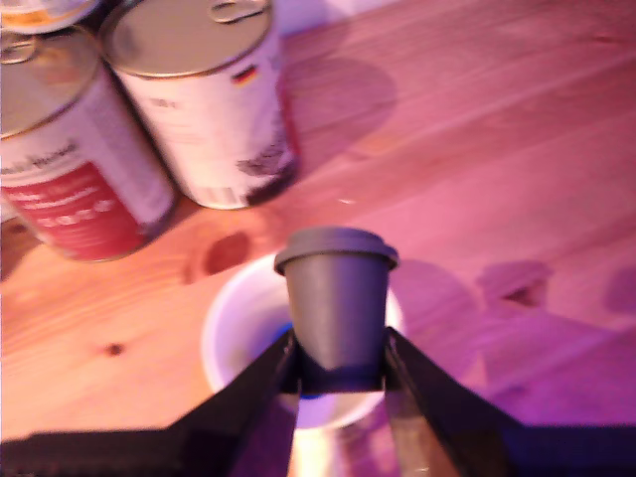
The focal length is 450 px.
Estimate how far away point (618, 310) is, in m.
0.262
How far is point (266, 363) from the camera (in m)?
0.103
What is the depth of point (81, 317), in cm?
29.2
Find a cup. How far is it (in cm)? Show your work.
Pixel: (334, 267)
Opposite edges: (335, 227), (341, 390)
Apparent size = √((341 − 335)² + (390 − 227)²) = 163 px
Physical size ≈ 3.9 cm
Depth = focal length × physical size ÷ apparent size = 450 × 3.9 ÷ 163 = 10.8 cm
